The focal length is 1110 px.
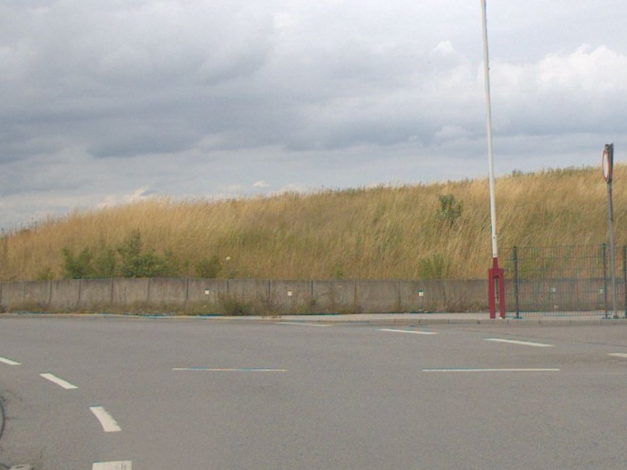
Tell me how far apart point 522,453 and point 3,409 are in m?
5.27

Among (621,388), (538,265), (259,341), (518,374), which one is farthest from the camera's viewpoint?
(538,265)

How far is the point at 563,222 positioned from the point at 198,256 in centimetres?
1079

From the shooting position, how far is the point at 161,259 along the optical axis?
2897 centimetres

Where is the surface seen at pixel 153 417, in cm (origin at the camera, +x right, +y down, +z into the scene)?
(-138, 151, 994)

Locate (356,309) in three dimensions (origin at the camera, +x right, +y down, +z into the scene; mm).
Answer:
(974, 1624, 25230)

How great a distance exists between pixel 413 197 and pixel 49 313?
46.9 ft

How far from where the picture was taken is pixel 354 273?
28470 millimetres

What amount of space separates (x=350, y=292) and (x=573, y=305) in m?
5.07

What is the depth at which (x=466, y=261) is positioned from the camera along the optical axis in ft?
96.2

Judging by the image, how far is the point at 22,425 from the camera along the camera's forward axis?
32.2 ft

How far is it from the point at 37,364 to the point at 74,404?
14.4 ft

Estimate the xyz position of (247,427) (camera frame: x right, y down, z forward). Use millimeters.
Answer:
(-526, 1492, 9188)

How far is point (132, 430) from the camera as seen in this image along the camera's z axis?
9.32 m

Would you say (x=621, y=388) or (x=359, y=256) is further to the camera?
(x=359, y=256)

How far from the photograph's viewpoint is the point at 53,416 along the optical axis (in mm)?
10320

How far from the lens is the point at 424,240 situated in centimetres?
3018

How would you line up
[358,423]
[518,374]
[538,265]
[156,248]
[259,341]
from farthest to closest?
[156,248], [538,265], [259,341], [518,374], [358,423]

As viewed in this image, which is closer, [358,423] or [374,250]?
[358,423]

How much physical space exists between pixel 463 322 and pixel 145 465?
13.0 metres

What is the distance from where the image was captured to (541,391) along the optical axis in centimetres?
1082

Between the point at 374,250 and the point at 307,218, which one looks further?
the point at 307,218

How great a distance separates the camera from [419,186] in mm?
38126
